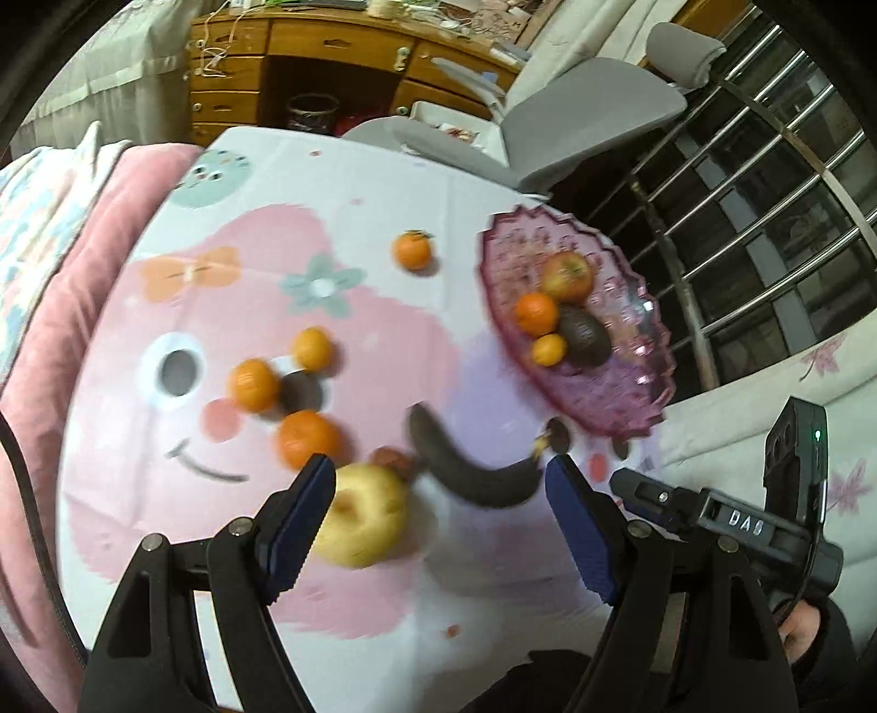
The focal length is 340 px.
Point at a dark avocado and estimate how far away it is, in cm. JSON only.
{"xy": [589, 343], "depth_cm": 32.2}
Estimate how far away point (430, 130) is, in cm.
41.8
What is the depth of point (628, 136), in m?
0.377
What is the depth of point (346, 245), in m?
0.320
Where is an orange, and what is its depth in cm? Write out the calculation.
Position in the image: (537, 315)
Edges: (529, 293), (545, 334)
Apparent span = √((545 − 529)² + (334 − 293)²) = 44 px
True span ≈ 4.4 cm
Distance = focal length × true span / apparent span = 340 × 4.4 / 44 = 34.0 cm
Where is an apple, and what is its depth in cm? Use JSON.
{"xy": [568, 276], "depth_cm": 33.5}
